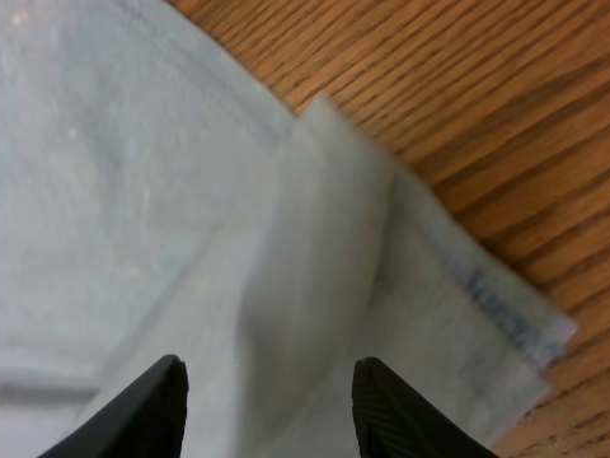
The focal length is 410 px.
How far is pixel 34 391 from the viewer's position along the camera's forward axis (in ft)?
0.535

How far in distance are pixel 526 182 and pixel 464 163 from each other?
0.059 feet

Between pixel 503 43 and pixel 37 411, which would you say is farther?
pixel 37 411

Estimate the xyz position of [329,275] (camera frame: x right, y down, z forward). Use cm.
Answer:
(0.8, 1.5, 13.8)

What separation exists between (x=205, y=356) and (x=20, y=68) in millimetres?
132

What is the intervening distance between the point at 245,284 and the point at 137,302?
44 millimetres

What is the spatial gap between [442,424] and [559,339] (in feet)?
0.277

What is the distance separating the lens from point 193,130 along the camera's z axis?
0.460ft

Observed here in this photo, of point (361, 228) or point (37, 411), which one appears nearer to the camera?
point (361, 228)

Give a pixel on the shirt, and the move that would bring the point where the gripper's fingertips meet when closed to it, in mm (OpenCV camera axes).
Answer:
(375,242), offset (31, -30, 40)

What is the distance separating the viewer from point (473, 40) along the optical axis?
12.4 cm

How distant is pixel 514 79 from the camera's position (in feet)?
0.406

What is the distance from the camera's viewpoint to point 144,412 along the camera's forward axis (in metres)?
0.067

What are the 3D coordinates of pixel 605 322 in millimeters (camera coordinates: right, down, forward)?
(86, 27, 126)

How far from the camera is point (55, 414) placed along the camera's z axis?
0.533 feet

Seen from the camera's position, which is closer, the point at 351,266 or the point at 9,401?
the point at 351,266

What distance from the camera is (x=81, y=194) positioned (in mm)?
150

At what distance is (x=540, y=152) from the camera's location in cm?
12.4
